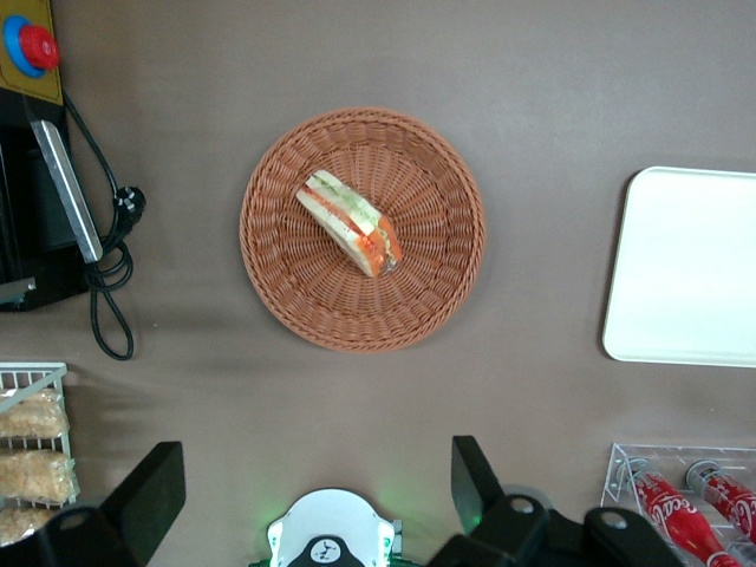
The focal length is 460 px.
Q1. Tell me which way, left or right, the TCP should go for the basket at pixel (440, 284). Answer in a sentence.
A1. Relative to my fingers, the basket at pixel (440, 284) is on my right.

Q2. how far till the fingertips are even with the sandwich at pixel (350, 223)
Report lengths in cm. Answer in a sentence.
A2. For the fingertips to be even with the sandwich at pixel (350, 223), the arm must advance 33.8 centimetres.

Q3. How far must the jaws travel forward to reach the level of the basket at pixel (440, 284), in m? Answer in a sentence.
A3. Along where the gripper points, the separation between its tips and the basket at pixel (440, 284) is 0.430 metres.

